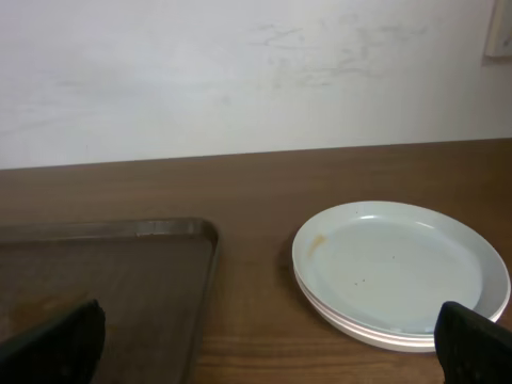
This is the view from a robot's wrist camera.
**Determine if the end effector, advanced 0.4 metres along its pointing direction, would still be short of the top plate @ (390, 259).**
no

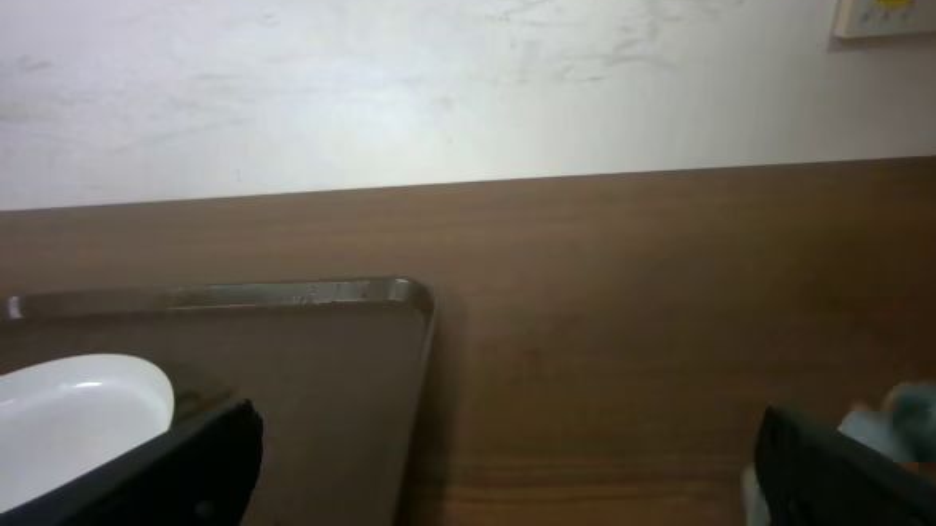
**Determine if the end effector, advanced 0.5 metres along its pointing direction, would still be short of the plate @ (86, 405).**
no

